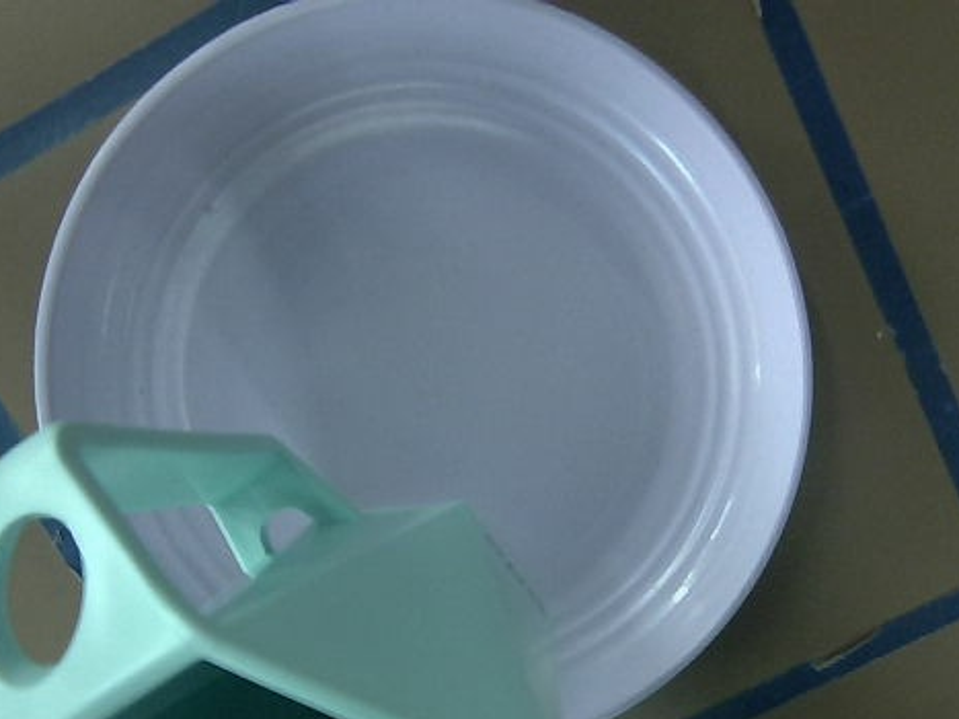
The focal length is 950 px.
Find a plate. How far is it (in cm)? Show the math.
Location: (434, 245)
Endpoints: (130, 112), (789, 502)
Span in the image = √((789 − 130)² + (502 − 112)²) = 766 px
Actual span ≈ 19.2 cm
Depth = focal length × actual span / span in the image = 950 × 19.2 / 766 = 23.8 cm
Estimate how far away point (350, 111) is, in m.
0.244
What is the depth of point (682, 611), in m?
0.266
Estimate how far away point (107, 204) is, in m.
0.238
